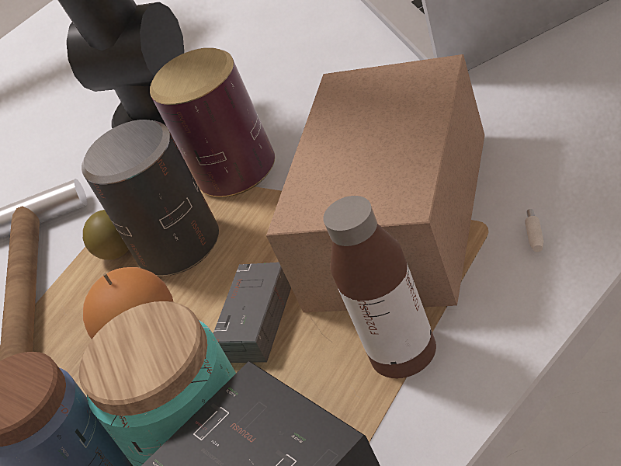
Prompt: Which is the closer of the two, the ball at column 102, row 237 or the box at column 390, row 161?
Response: the box

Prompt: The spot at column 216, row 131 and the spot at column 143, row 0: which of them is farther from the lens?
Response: the spot at column 143, row 0

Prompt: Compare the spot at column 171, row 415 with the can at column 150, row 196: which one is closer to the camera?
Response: the spot at column 171, row 415

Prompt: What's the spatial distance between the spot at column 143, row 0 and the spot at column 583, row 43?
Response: about 56.8 cm

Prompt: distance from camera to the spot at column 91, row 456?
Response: about 63.8 cm

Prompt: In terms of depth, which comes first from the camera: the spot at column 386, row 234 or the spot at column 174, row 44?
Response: the spot at column 386, row 234

